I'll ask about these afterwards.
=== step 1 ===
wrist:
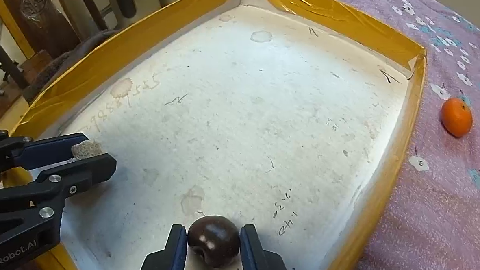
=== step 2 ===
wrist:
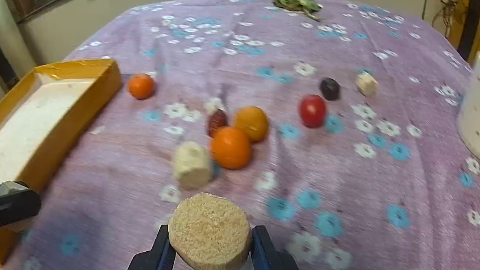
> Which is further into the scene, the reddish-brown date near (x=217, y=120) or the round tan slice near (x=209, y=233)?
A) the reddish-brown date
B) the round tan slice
A
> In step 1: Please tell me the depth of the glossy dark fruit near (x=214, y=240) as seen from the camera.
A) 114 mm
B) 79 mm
A
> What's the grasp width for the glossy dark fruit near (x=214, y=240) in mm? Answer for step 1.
27 mm.
